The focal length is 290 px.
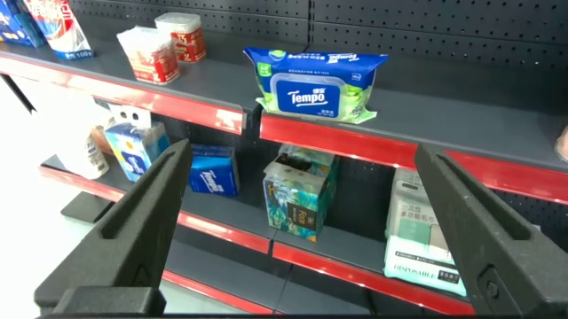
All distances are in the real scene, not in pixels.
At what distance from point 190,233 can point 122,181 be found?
1.144ft

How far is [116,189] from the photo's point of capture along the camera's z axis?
2.778ft

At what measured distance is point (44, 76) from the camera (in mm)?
621

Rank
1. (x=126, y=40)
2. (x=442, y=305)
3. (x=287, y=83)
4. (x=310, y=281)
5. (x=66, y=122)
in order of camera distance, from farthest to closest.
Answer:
(x=310, y=281)
(x=66, y=122)
(x=442, y=305)
(x=126, y=40)
(x=287, y=83)

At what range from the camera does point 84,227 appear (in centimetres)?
128.3

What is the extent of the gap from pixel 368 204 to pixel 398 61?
395mm

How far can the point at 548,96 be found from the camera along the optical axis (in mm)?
505

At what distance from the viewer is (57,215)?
51.73 inches

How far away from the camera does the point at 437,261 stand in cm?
65.5

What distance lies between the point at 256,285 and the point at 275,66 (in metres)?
0.791

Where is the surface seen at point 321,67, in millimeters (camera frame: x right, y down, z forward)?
(52, -133, 405)

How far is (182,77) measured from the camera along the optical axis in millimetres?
553

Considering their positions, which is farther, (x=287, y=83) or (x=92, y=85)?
(x=92, y=85)

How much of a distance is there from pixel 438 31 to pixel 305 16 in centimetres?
27.3

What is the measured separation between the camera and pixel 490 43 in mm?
559

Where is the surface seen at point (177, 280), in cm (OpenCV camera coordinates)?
(-36.6, 40.2, 100.7)

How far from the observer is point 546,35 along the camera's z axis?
1.720ft

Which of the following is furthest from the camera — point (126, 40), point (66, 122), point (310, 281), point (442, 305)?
point (310, 281)

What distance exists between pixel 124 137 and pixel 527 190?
0.815m

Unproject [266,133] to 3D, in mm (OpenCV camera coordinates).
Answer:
(-29, -50, 484)

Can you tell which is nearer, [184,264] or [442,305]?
[442,305]

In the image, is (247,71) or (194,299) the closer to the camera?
(247,71)

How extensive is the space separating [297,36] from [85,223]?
122.6 centimetres
